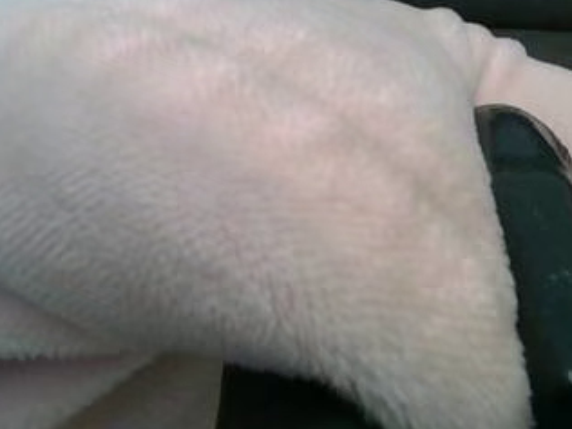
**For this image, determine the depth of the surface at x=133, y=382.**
7.7 cm

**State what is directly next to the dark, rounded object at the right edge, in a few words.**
A pale, fuzzy cloth

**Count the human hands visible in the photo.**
None

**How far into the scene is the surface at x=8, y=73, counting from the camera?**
6.4 cm

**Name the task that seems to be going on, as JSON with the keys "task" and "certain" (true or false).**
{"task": "handling a soft, fuzzy cloth", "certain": false}

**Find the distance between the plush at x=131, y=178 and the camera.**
5.6 cm

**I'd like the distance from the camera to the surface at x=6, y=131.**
6.1 cm

